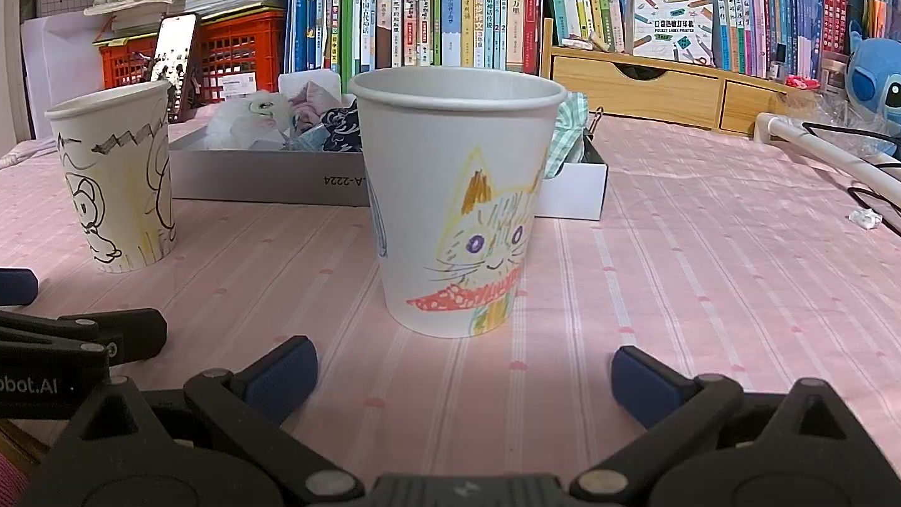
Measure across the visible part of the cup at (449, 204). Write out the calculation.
True size ≈ 10.7 cm
Edge pixels: (442, 337), (458, 68)
Size in the image = √((458 − 442)² + (337 − 68)²) = 269 px
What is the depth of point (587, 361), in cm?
16.0
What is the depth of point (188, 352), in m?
0.15
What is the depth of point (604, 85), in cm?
56.3
